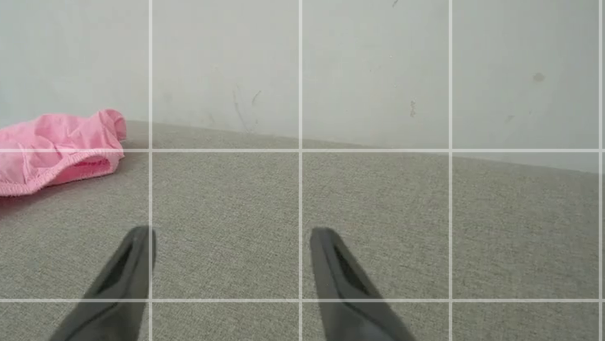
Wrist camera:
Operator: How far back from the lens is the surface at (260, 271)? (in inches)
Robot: The surface at (260, 271) sits about 10.1 in away.
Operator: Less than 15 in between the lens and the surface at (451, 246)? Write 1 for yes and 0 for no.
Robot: 1
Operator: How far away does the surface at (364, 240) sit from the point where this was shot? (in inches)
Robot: I'd say 11.1 in.
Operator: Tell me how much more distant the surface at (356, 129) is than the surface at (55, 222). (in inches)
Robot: The surface at (356, 129) is 10.5 in farther back.
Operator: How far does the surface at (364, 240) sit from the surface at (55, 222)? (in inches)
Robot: I get 10.0 in.
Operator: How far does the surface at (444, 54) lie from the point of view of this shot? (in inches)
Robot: 19.4 in or so.
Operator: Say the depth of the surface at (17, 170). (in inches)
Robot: About 14.1 in.
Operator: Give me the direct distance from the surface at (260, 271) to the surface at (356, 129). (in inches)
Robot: About 14.3 in, straight-line.
